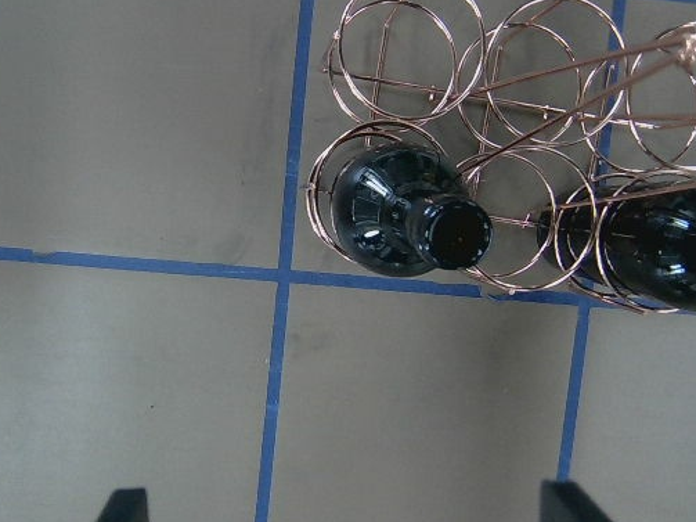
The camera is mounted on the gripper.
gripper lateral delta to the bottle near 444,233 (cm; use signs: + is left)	-4
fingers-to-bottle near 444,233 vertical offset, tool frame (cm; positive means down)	-6
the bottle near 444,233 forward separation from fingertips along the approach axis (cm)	8
